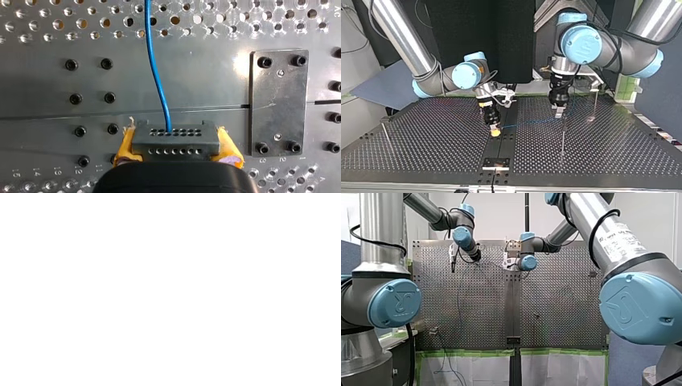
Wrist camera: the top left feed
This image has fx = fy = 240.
the bolted metal plate at <278, 101> breadth ... 5.2 cm
the bolted metal plate at <278, 101> distance from lens ... 22.4 cm
est. length of the bolted metal plate at <278, 101> ... 9.9 cm
